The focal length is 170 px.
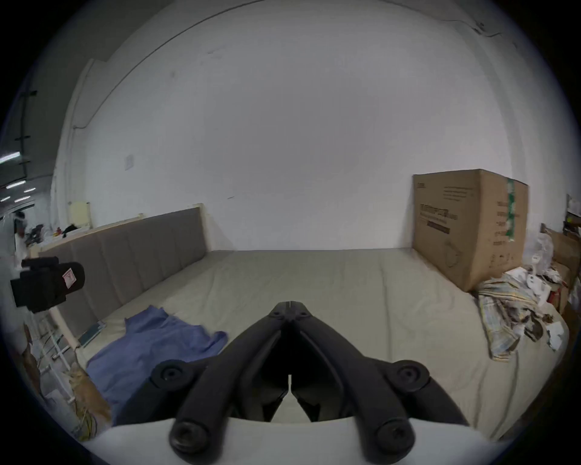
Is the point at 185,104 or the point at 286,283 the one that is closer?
the point at 286,283

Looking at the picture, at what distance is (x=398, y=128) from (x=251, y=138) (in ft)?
3.214

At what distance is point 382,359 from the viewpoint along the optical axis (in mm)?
300

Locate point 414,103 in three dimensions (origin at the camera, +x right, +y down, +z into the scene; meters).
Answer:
(0.856, -0.893, 0.750)

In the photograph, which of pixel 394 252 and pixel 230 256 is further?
pixel 230 256

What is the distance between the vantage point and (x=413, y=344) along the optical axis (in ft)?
1.029

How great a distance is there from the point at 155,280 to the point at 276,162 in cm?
99.9

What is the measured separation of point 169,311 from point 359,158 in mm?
1255

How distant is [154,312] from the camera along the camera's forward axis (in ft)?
1.561

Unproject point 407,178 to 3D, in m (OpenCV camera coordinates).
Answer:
(0.762, -0.353, 0.920)

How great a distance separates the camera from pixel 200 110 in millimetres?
1007

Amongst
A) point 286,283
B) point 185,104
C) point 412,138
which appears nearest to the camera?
point 286,283

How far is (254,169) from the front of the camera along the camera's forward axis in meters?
1.074

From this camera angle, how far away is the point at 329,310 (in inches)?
20.53

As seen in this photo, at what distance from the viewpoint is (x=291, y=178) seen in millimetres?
1051

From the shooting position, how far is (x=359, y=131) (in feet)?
2.963

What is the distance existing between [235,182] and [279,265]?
0.648 metres

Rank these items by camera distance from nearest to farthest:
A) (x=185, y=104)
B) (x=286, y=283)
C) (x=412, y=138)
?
(x=286, y=283) → (x=412, y=138) → (x=185, y=104)

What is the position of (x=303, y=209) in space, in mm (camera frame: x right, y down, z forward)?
(85, -150, 1086)

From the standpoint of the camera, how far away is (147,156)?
117.1 cm

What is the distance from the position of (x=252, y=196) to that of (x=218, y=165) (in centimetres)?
35.7

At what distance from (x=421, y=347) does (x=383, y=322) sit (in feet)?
0.487
